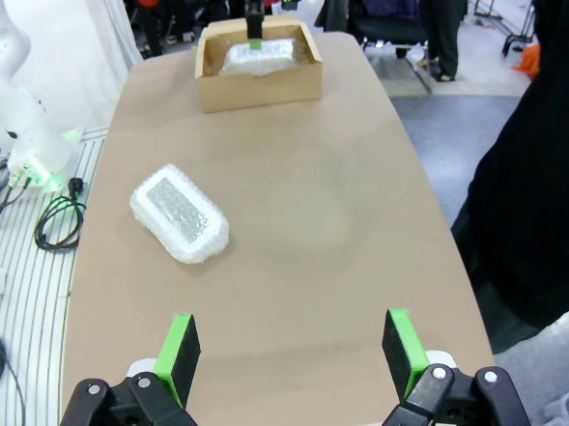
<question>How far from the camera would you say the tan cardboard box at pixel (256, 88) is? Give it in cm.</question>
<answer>65.3</answer>
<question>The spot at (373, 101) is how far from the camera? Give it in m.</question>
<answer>0.680</answer>
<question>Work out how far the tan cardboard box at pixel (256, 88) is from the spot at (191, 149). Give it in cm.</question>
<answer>17.1</answer>
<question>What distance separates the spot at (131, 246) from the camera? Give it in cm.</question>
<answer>51.7</answer>
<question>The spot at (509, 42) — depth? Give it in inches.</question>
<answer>92.8</answer>
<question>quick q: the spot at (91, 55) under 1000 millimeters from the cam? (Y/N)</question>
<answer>N</answer>
